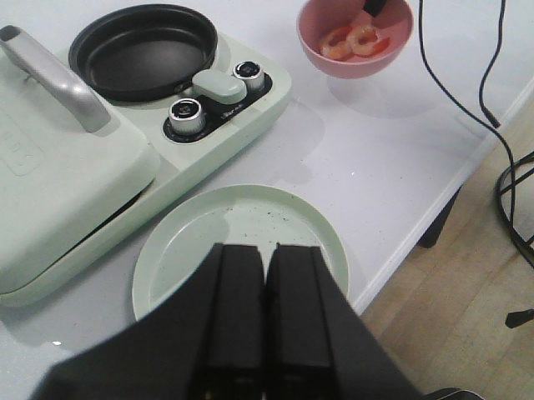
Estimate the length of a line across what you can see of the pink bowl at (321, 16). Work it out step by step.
Physical size ≈ 12.2 cm
Opposite edges: (299, 39), (408, 39)
Apparent size = 408 - 299 = 109 px
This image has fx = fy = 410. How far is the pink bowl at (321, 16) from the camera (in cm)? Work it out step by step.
Depth = focal length · physical size / apparent size = 410 · 12.2 / 109 = 45.9 cm
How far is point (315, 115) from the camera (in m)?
0.499
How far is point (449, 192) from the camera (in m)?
0.422
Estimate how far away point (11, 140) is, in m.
0.340
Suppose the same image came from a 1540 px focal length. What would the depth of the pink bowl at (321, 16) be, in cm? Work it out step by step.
Depth = focal length · physical size / apparent size = 1540 · 12.2 / 109 = 172.4 cm
